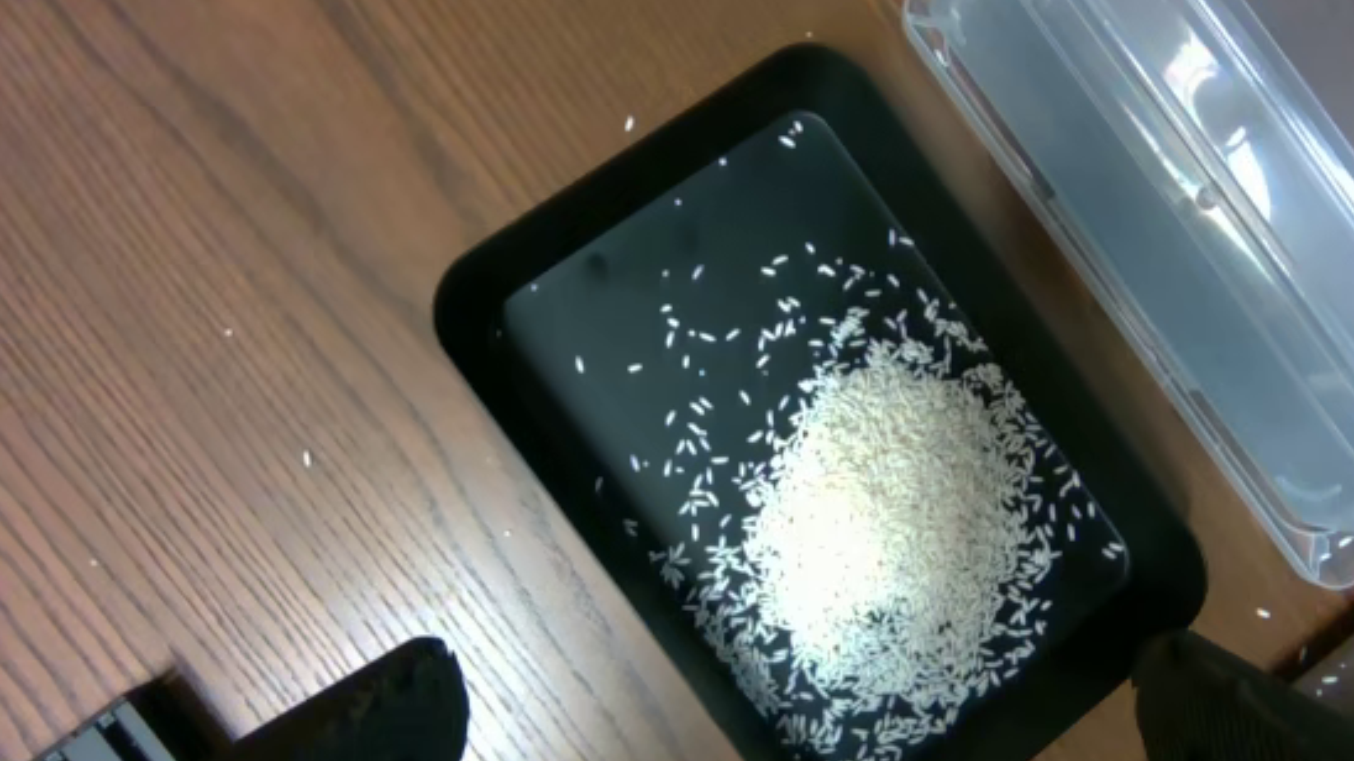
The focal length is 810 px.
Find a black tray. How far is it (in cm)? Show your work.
Pixel: (549, 305)
Edge pixels: (616, 158), (1038, 749)
Apparent size = sqrt((1038 - 616)**2 + (749 - 158)**2) = 726 px
Actual size ~ 29.2 cm
Distance from the camera = focal length * actual size / apparent size = 810 * 29.2 / 726 = 32.6 cm
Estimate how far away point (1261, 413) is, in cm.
32.0
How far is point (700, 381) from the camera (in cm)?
32.7
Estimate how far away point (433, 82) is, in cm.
32.4
